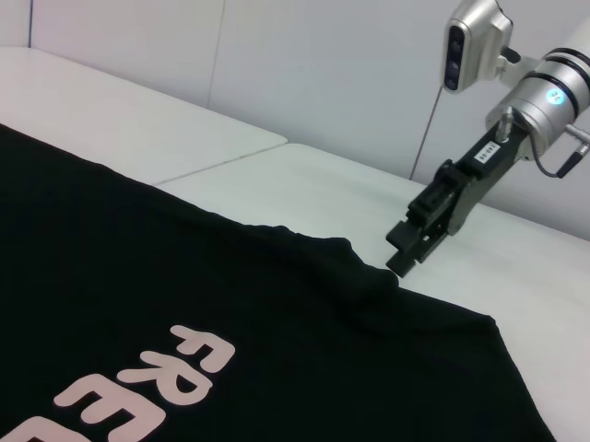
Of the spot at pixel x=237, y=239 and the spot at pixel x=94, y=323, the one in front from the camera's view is the spot at pixel x=94, y=323.
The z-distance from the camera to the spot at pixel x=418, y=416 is 34.8 centimeters.
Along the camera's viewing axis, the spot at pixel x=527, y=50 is 78.4 centimeters out.
